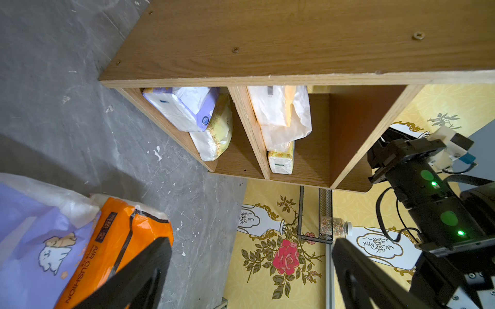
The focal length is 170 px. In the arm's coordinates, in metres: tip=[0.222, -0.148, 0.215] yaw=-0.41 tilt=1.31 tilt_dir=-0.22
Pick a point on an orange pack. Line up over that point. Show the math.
Orange pack: at (128, 229)
Where the gripper would land: (49, 201)
Gap right in the image ≈ 0.038 m
Gap up in the image ≈ -0.050 m
Image right, in the arm's axes = (cos(yaw), sin(yaw)) = (cos(-0.41), sin(-0.41)) = (0.917, -0.399)
Image up, in the arm's axes = (-sin(yaw), cos(yaw)) = (0.399, 0.917)
Move = gap right · image right + gap up · image up = 0.038 · (0.917, -0.399) + (-0.050) · (0.399, 0.917) = (0.015, -0.061) m
Goal = tip + move = (0.222, -0.148) + (0.015, -0.061) = (0.237, -0.209) m
Distance to move = √(0.015² + (-0.061)²) = 0.063 m
Already lined up (within 0.02 m)? 0.063 ≥ 0.02, so no
